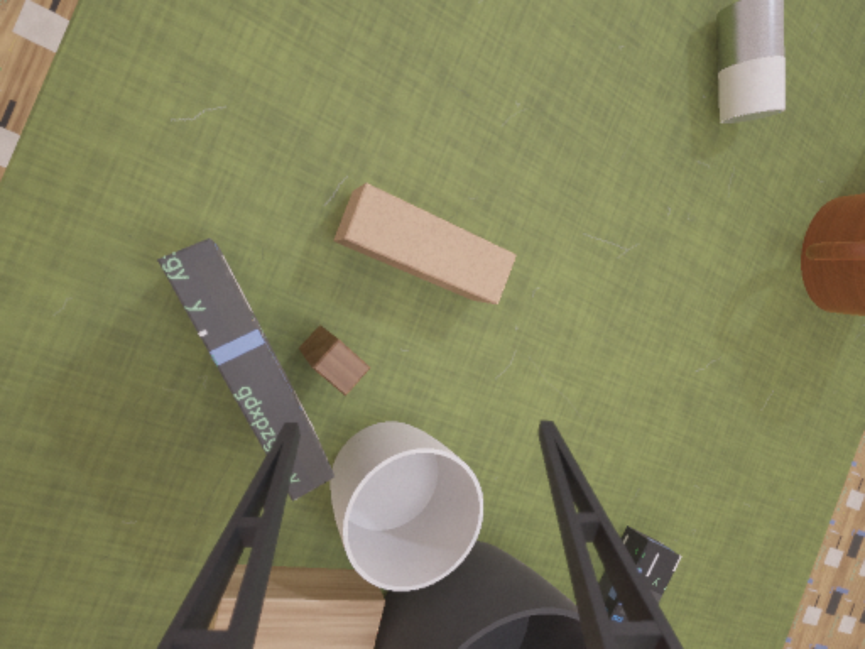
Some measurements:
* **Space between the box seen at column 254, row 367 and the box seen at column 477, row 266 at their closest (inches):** 1.9
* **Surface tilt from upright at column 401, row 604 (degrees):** 9
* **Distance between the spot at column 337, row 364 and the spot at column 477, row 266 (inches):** 3.3
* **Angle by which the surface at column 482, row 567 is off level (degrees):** 83
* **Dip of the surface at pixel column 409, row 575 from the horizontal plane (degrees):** 90
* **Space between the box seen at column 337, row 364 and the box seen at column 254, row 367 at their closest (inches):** 0.4
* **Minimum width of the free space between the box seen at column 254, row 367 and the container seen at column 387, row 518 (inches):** 0.8
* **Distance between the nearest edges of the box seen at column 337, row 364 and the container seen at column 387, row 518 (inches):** 1.3
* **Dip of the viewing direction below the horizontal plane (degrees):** 69
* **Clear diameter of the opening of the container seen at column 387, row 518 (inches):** 2.4
